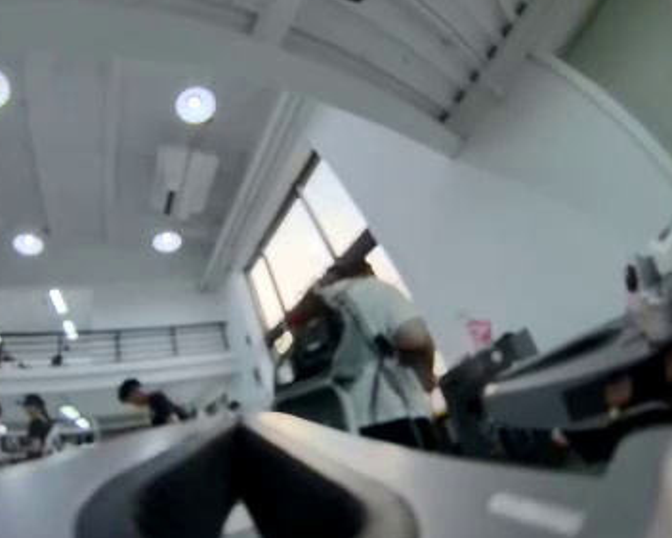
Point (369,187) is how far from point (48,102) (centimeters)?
about 512 centimeters
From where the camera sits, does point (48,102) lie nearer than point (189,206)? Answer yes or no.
yes
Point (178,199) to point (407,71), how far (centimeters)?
about 437 centimeters
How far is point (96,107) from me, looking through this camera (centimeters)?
about 323 centimeters
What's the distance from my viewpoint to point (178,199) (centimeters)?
about 467 centimeters
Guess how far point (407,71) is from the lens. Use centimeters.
about 201 centimeters
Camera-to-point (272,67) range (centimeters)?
about 128 centimeters
